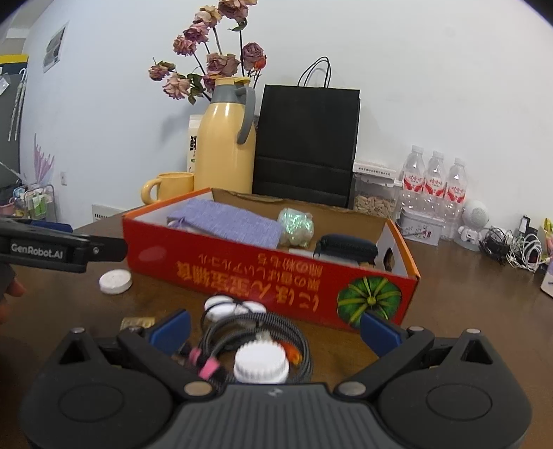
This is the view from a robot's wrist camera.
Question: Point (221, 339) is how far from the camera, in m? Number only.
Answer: 0.191

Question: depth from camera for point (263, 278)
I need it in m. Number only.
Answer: 0.241

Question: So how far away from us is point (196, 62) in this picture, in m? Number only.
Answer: 0.780

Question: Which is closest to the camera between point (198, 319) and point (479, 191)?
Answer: point (198, 319)

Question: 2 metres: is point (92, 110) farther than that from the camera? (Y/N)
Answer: N

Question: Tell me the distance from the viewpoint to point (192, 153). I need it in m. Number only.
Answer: 0.655

